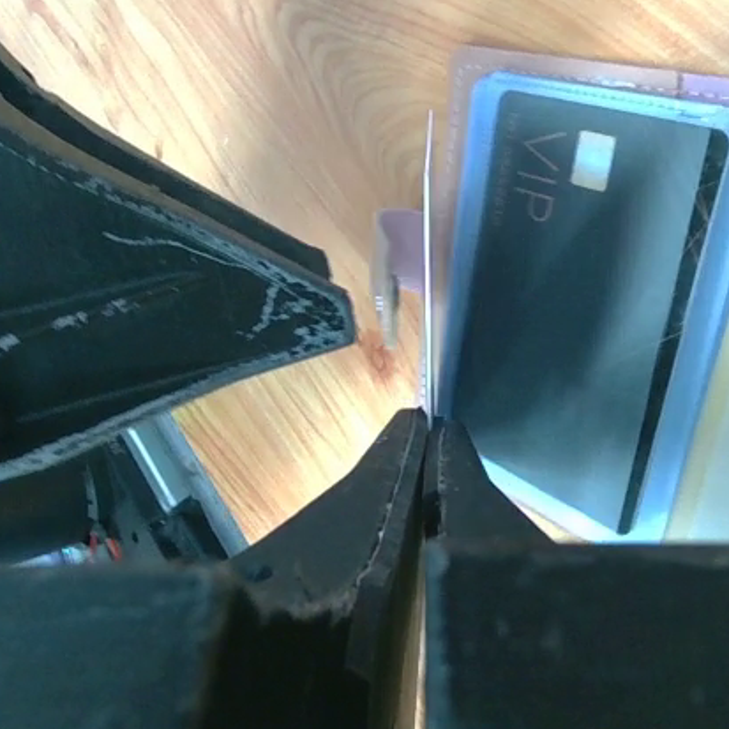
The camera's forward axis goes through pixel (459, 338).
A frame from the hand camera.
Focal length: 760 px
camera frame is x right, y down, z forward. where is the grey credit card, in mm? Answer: (29, -32, 152)
